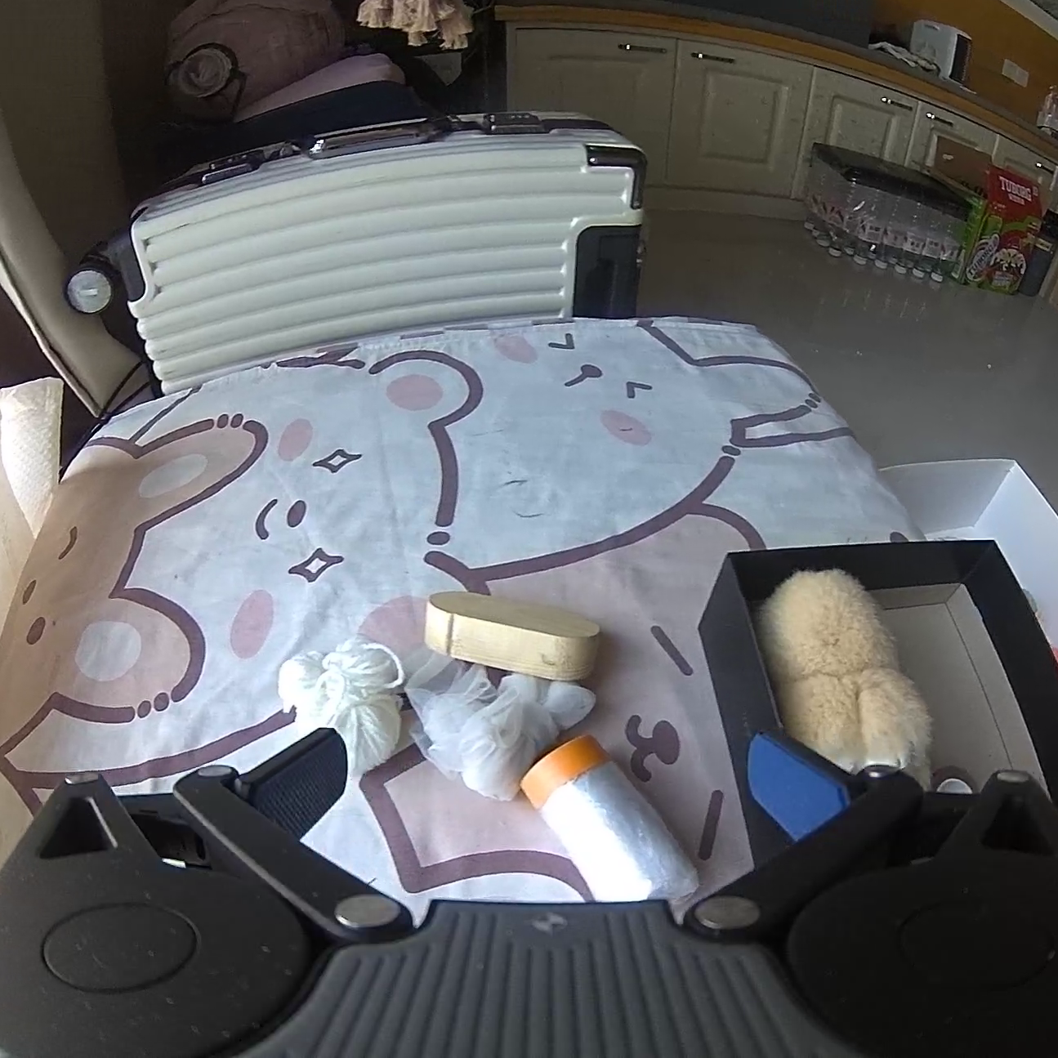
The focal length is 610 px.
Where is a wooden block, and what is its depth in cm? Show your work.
Position in the image: (497, 631)
Opposite edges: (425, 618), (596, 652)
Size in the image = sqrt((596 - 425)^2 + (652 - 618)^2) = 174 px
True size ≈ 8.9 cm
Depth = focal length * true size / size in the image = 610 * 8.9 / 174 = 31.2 cm
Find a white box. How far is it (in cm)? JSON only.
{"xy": [955, 499], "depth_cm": 58.8}
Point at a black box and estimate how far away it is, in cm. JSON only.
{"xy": [959, 617], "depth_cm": 34.9}
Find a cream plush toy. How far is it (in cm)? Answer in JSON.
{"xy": [845, 698], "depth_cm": 24.7}
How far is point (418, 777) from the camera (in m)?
0.296
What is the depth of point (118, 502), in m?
0.419
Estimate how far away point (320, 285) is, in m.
0.464
